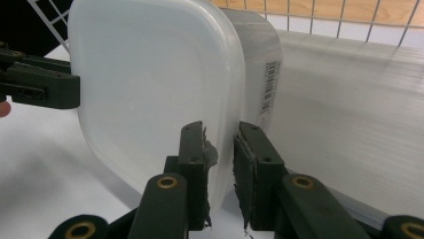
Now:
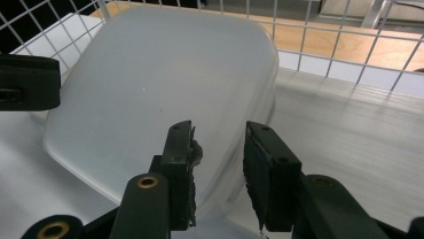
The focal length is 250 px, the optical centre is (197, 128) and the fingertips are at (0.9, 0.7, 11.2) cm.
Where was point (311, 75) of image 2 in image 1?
[350, 40]
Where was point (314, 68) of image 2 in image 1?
[354, 34]
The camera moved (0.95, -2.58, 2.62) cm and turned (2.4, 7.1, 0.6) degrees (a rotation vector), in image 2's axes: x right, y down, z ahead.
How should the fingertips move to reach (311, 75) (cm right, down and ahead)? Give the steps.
Same point in image 1: (350, 40)
Lens distortion: small
Without the rotation = (350, 40) rotated by (-2.4, -7.1, -0.6) degrees = (308, 55)
Parallax in y = 55 - 75 = -20 px
Pixels from centre = 55 - 128 = -73 px
Depth = (focal length * move down - pixels from centre * move ahead) / parallax = (250 * (-2.58) - (-73) * 2.62) / (-20) = (-645 - (-191.26)) / (-20) = -453.74 / (-20) = 22.7 cm
Right of the camera = (x - centre x) * depth / focal length = (311 - 197) * 22.7 / 250 = 10.4 cm
Down from the camera = (y - centre y) * depth / focal length = (75 - 128) * 22.7 / 250 = -4.8 cm
Offset = (right, down, depth) - fingertips = (10.4, -4.8, 22.7) - (0.9, 0.7, 11.2) = (9.5, -5.5, 11.5) cm
Between the fingers? no
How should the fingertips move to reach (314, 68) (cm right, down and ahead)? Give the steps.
Same point in image 1: (354, 34)
Lens distortion: small
Without the rotation = (354, 34) rotated by (-2.4, -7.1, -0.6) degrees = (311, 50)
Parallax in y = 50 - 68 = -18 px
Pixels from centre = 50 - 128 = -78 px
Depth = (focal length * move down - pixels from centre * move ahead) / parallax = (250 * (-2.58) - (-78) * 2.62) / (-18) = (-645 - (-204.36)) / (-18) = -440.64 / (-18) = 24.5 cm
Right of the camera = (x - centre x) * depth / focal length = (314 - 197) * 24.5 / 250 = 11.5 cm
Down from the camera = (y - centre y) * depth / focal length = (68 - 128) * 24.5 / 250 = -5.9 cm
Offset = (right, down, depth) - fingertips = (11.5, -5.9, 24.5) - (0.9, 0.7, 11.2) = (10.6, -6.6, 13.3) cm
Between the fingers? no
